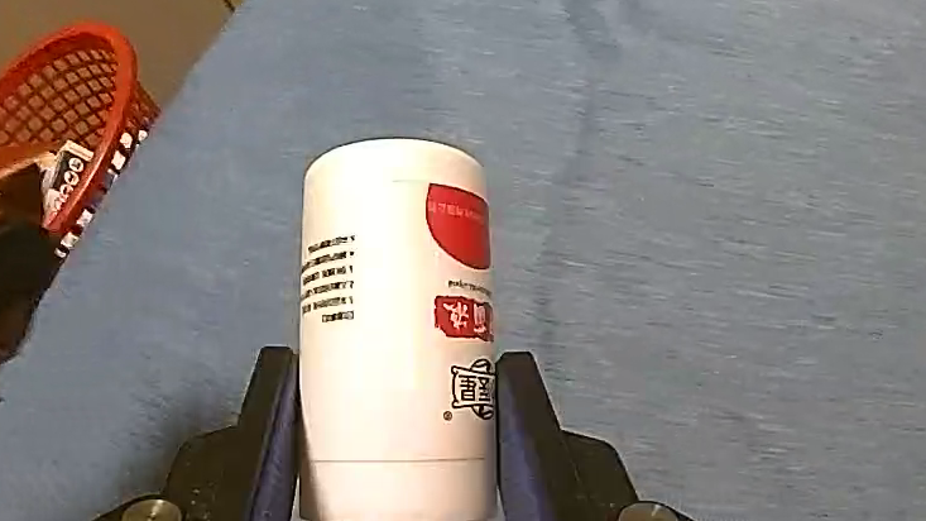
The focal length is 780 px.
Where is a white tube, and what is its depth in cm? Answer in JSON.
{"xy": [399, 276], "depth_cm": 10.7}
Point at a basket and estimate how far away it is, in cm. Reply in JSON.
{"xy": [70, 99], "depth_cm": 51.6}
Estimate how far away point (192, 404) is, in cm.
27.5
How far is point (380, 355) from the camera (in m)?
0.10
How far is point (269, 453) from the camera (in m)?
0.09
